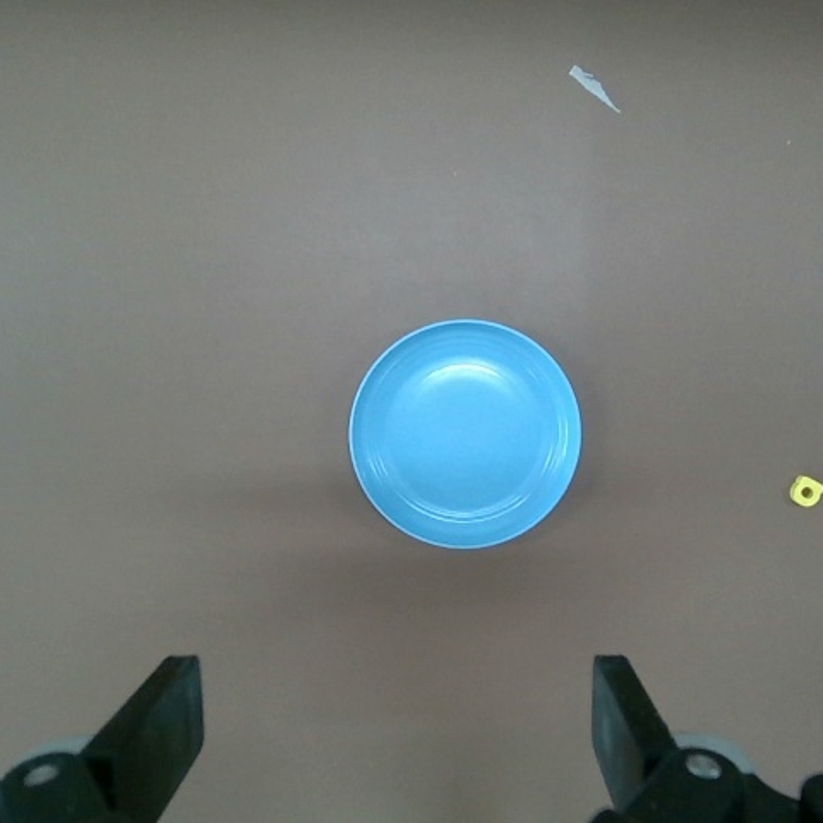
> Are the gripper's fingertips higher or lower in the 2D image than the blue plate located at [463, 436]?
Lower.
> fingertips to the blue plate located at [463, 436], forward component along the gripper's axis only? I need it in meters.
0.421 meters.
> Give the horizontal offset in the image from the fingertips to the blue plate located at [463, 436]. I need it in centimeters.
Right: 3.0 centimeters.
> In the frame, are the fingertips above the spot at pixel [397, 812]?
Yes.
